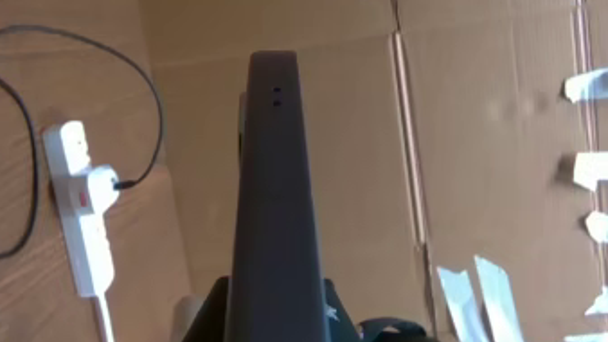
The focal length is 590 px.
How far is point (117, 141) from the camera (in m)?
0.86
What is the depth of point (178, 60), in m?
1.05
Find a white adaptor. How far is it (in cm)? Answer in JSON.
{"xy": [85, 182], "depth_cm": 65.3}
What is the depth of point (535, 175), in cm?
100.5
